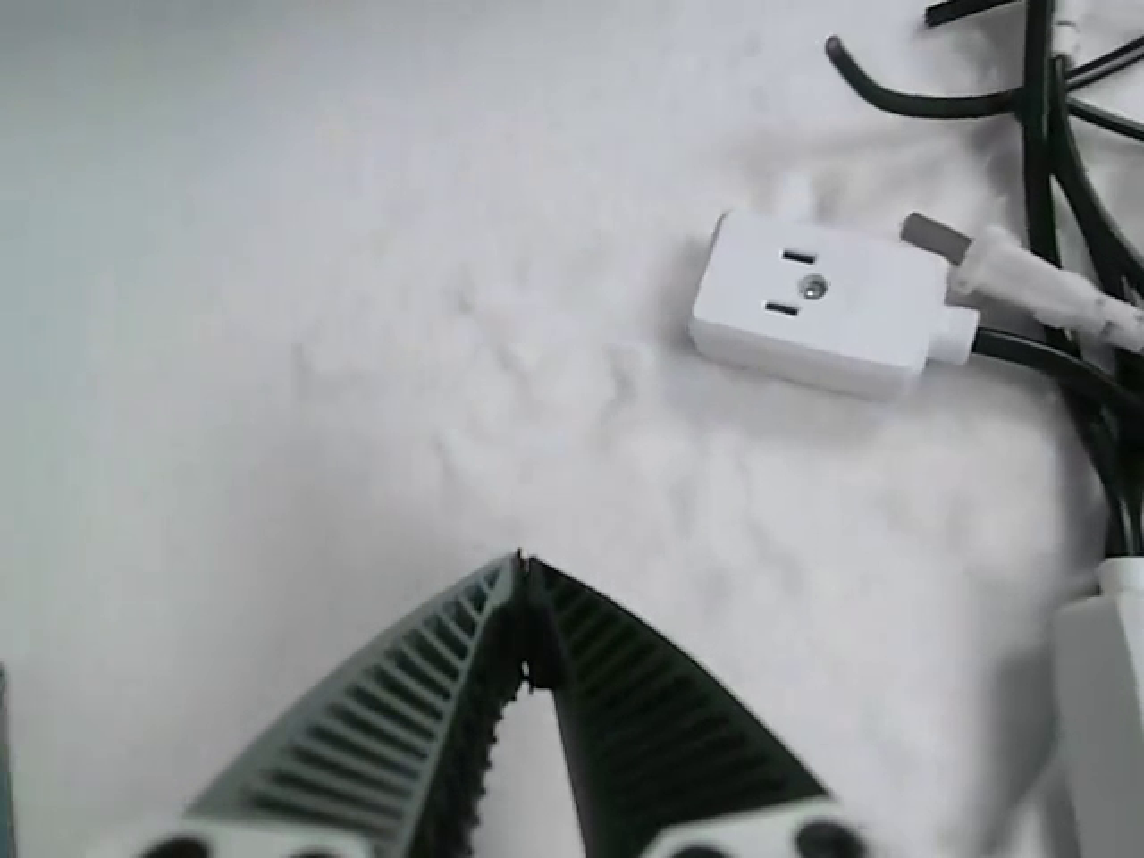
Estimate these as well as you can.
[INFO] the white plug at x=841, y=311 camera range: 6.5 in
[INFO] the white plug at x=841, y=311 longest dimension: 2.2 in
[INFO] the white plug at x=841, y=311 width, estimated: 1.3 in
